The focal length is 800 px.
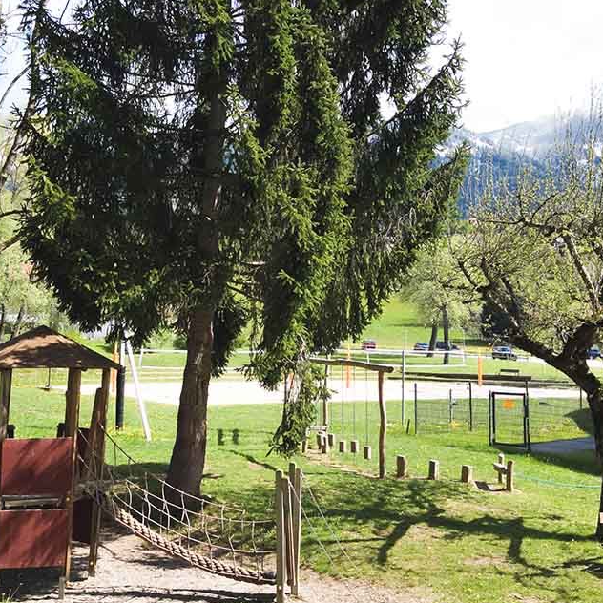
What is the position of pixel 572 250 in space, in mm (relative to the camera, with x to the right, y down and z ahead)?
(4936, -928, 14409)

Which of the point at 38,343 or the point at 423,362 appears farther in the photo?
the point at 423,362

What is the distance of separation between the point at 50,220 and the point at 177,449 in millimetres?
4927

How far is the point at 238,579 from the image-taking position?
10588mm

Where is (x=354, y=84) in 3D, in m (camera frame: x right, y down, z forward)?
(1.00, -4.10, 15.02)

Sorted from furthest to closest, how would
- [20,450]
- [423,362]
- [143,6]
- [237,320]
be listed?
[423,362], [237,320], [143,6], [20,450]

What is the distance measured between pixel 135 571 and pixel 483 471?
10775mm

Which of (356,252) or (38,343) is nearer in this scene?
(38,343)

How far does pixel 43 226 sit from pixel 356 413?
22.8m

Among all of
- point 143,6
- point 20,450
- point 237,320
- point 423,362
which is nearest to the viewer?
point 20,450

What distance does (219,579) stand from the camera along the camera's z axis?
11891mm

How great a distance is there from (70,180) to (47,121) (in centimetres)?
97

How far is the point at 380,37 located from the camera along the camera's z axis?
1435 centimetres

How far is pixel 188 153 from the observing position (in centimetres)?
1427

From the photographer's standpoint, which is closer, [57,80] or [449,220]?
[57,80]

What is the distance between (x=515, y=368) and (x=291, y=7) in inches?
2035

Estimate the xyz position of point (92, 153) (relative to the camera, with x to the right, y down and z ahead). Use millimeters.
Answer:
(-3276, -2322, 12497)

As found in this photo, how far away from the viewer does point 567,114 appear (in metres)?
17.0

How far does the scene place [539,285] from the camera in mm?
16482

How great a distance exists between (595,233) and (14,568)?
36.7 ft

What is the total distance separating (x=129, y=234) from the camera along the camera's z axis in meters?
12.9

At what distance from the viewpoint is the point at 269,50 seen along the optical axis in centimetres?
1250

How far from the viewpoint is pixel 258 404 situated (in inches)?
1344
